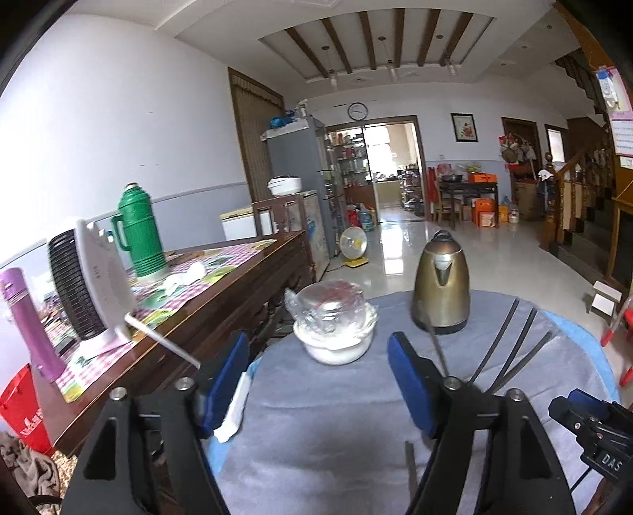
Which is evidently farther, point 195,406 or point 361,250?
point 361,250

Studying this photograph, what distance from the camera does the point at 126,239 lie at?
608mm

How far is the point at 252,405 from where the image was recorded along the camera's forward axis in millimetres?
421

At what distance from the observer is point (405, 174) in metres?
4.285

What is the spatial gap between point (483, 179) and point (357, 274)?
2.756m

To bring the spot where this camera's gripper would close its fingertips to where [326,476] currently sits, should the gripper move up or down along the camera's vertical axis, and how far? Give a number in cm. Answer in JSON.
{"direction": "down", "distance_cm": 26.8}

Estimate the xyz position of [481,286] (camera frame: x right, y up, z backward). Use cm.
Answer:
(142.8, -12.2, -174.2)

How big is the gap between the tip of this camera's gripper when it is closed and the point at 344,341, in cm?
34.3

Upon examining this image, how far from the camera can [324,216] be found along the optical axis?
282.2 centimetres

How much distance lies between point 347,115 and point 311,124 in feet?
6.170

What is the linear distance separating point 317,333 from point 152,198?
57.43 inches

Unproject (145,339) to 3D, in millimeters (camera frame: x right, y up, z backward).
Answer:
(-296, -117, -335)

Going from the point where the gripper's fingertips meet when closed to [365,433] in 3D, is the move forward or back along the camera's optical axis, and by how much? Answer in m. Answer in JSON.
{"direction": "forward", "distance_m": 0.201}

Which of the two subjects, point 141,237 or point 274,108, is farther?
point 274,108

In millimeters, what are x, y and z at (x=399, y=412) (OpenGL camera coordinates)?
(145, -245, -354)

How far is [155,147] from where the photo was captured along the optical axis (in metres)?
1.237

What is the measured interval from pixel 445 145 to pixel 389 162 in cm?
118.8

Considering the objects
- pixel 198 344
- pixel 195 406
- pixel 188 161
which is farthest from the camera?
pixel 188 161

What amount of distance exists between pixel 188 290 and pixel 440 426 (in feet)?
1.892

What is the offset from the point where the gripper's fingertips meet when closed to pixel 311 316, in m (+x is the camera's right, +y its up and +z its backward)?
(-0.009, -0.052, -0.338)

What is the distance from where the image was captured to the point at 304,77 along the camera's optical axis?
9.562 ft

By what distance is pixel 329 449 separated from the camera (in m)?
0.315

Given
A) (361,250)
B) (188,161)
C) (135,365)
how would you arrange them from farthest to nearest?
(361,250) > (188,161) > (135,365)

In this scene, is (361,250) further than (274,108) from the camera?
No

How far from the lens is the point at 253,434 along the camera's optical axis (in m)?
0.355

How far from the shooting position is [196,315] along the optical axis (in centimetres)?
41.6

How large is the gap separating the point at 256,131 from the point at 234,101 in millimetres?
529
